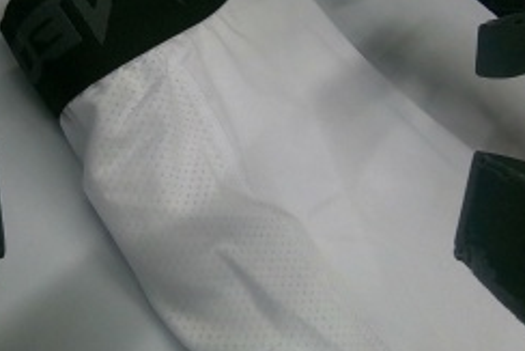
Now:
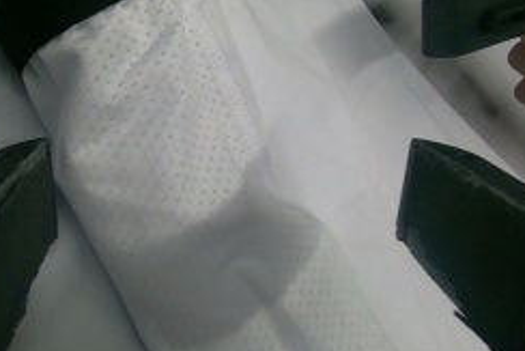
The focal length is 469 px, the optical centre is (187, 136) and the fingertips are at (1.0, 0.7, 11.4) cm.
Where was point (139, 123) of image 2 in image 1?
[138, 149]
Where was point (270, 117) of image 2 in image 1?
[248, 138]
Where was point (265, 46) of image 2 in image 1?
[246, 83]
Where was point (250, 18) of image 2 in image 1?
[231, 62]
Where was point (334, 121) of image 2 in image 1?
[308, 138]
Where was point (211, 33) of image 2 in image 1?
[193, 79]
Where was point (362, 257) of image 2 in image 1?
[332, 245]
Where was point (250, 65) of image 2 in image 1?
[230, 100]
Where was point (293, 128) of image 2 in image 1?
[270, 146]
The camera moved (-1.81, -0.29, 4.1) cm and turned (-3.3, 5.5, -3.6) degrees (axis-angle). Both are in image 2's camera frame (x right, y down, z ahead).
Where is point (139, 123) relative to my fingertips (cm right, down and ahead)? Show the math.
Same point in image 1: (138, 149)
Lens distortion: small
Without the rotation = (138, 149) rotated by (3.3, -5.5, 3.6) degrees = (92, 117)
Parallax in x = 92 - 139 = -47 px
Pixels from centre = 92 - 187 = -95 px
Depth = (focal length × move right - pixels from centre × move ahead) / parallax = (469 × (-1.81) - (-95) × 4.1) / (-47) = (-848.89 - (-389.5)) / (-47) = -459.39 / (-47) = 9.8 cm
Right of the camera = (x - centre x) × depth / focal length = (139 - 187) × 9.8 / 469 = -1.0 cm
Down from the camera = (y - centre y) × depth / focal length = (123 - 136) × 9.8 / 469 = -0.3 cm
Offset = (right, down, depth) - fingertips = (-1.0, -0.3, 9.8) - (1.0, 0.7, 11.4) = (-2.0, -1.0, -1.6) cm
Between the fingers? maybe
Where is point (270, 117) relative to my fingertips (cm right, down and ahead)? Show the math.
Same point in image 1: (248, 138)
Lens distortion: small
Without the rotation = (248, 138) rotated by (3.3, -5.5, 3.6) degrees = (203, 113)
Parallax in x = 203 - 270 = -67 px
Pixels from centre = 203 - 187 = 16 px
Depth = (focal length × move right - pixels from centre × move ahead) / parallax = (469 × (-1.81) - 16 × 4.1) / (-67) = (-848.89 - 65.6) / (-67) = -914.49 / (-67) = 13.6 cm
Right of the camera = (x - centre x) × depth / focal length = (270 - 187) × 13.6 / 469 = 2.4 cm
Down from the camera = (y - centre y) × depth / focal length = (117 - 136) × 13.6 / 469 = -0.6 cm
Offset = (right, down, depth) - fingertips = (2.4, -0.6, 13.6) - (1.0, 0.7, 11.4) = (1.4, -1.3, 2.2) cm
Between the fingers? no
